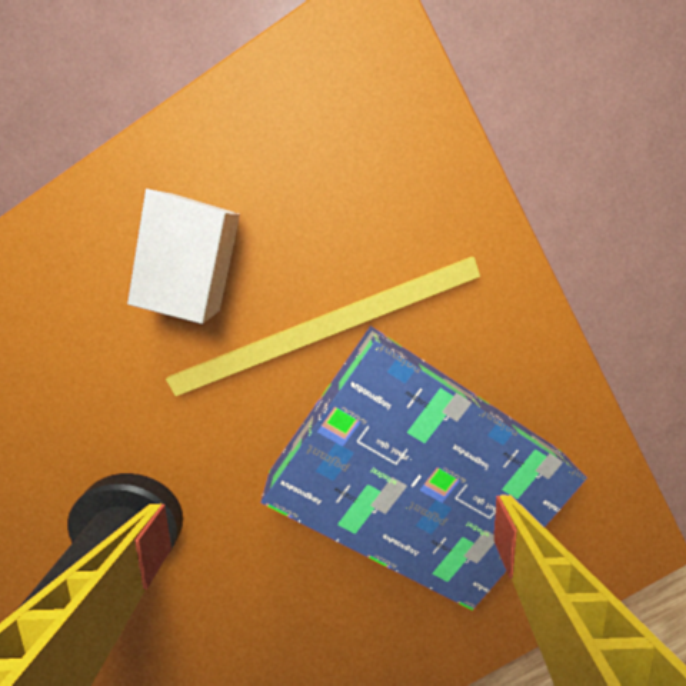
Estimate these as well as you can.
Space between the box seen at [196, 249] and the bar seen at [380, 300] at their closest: 3.4 centimeters
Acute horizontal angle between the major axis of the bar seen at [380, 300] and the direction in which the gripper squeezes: 20°
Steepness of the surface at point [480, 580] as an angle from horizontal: 0°
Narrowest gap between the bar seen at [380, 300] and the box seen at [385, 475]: 0.7 centimeters
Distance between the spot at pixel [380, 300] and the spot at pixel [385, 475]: 14.1 centimeters
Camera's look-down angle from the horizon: 74°
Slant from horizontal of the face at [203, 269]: 1°
